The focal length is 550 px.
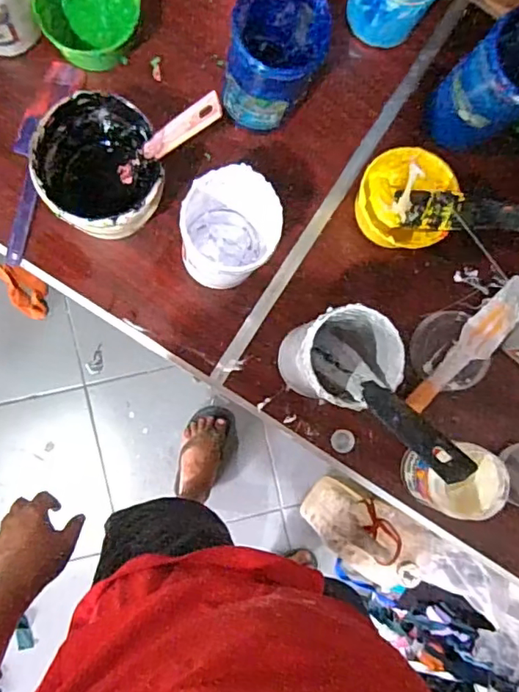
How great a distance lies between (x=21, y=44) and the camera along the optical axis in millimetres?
611

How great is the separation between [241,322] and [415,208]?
244 mm

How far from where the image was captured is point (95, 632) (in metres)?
0.44

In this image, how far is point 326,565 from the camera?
133.2 cm

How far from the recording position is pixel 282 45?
563 mm

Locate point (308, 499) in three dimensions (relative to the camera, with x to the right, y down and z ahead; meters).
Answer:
(0.117, 0.374, 1.340)

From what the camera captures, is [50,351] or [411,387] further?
[50,351]

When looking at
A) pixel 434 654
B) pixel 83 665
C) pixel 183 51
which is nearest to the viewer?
pixel 83 665

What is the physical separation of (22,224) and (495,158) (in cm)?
56.4

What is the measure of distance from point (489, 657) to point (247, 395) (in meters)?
0.82

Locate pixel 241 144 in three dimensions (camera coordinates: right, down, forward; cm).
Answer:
(-2.3, -24.8, 68.7)

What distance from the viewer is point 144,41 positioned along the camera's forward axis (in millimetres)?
655

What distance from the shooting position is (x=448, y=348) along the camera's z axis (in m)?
0.69

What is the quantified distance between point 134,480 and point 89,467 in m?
0.12

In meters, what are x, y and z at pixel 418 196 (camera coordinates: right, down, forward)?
(0.183, -0.173, 0.657)

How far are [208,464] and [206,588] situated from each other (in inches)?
32.86

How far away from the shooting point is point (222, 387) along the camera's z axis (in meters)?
0.66

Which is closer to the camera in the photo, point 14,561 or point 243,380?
point 14,561

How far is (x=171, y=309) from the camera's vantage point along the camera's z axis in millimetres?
661

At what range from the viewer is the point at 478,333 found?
2.282 feet

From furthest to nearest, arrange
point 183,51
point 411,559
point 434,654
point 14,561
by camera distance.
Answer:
point 434,654 > point 411,559 > point 183,51 > point 14,561

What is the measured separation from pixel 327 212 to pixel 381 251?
0.08 m
